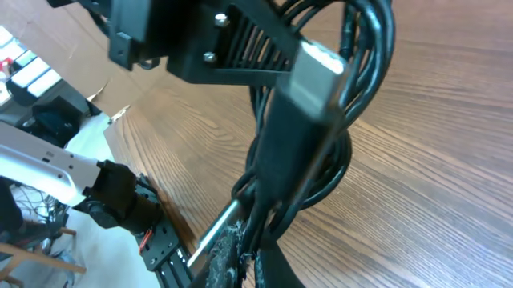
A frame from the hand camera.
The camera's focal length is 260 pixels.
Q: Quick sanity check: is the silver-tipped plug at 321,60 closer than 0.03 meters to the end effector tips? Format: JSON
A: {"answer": false}
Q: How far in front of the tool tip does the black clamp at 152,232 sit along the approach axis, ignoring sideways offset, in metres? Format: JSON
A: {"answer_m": 0.279}
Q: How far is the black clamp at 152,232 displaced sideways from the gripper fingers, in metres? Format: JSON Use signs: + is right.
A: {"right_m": -0.182}
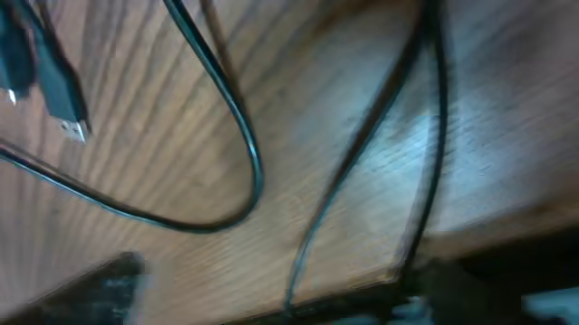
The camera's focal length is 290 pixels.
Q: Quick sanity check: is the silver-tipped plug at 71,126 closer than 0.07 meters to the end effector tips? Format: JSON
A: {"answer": false}
